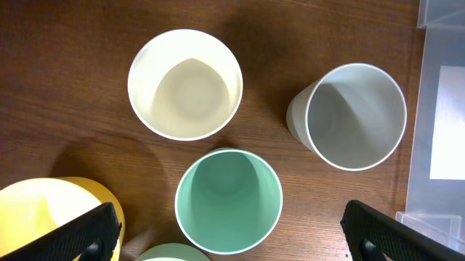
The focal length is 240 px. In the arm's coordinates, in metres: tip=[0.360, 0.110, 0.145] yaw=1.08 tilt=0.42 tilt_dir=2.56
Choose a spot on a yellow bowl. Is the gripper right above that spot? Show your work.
Yellow bowl: pixel (42, 202)
Spot straight below the gripper: (226, 157)
Error right in the image ≈ -0.188 m
Error up in the image ≈ -0.047 m
Image right, in the arm's axes = (cos(yaw), sin(yaw)) = (cos(1.08), sin(1.08)) = (0.471, 0.882)
Image up, in the arm's axes = (-sin(yaw), cos(yaw)) = (-0.882, 0.471)
Move = error right * image right + error up * image up = -0.188 * (0.471, 0.882) + (-0.047) * (-0.882, 0.471) = (-0.047, -0.188) m
Target = tip + move = (0.360, 0.110) + (-0.047, -0.188) = (0.313, -0.078) m
Length of the move = sqrt((-0.047)^2 + (-0.188)^2) = 0.194 m
Lined up (within 0.02 m)? 0.194 >= 0.02, so no
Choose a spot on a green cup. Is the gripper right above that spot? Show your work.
Green cup: pixel (228, 204)
Spot straight below the gripper: (226, 157)
Error right in the image ≈ 0.003 m
Error up in the image ≈ -0.047 m
Image right, in the arm's axes = (cos(yaw), sin(yaw)) = (cos(1.08), sin(1.08)) = (0.471, 0.882)
Image up, in the arm's axes = (-sin(yaw), cos(yaw)) = (-0.882, 0.471)
Move = error right * image right + error up * image up = 0.003 * (0.471, 0.882) + (-0.047) * (-0.882, 0.471) = (0.043, -0.019) m
Target = tip + move = (0.360, 0.110) + (0.043, -0.019) = (0.403, 0.091) m
Length of the move = sqrt(0.043^2 + (-0.019)^2) = 0.047 m
Lined up (within 0.02 m)? 0.047 >= 0.02, so no
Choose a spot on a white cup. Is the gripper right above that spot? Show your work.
White cup: pixel (346, 117)
Spot straight below the gripper: (226, 157)
Error right in the image ≈ 0.120 m
Error up in the image ≈ 0.043 m
Image right, in the arm's axes = (cos(yaw), sin(yaw)) = (cos(1.08), sin(1.08)) = (0.471, 0.882)
Image up, in the arm's axes = (-sin(yaw), cos(yaw)) = (-0.882, 0.471)
Move = error right * image right + error up * image up = 0.120 * (0.471, 0.882) + 0.043 * (-0.882, 0.471) = (0.019, 0.126) m
Target = tip + move = (0.360, 0.110) + (0.019, 0.126) = (0.379, 0.236) m
Length of the move = sqrt(0.019^2 + 0.126^2) = 0.127 m
Lined up (within 0.02 m)? 0.127 >= 0.02, so no
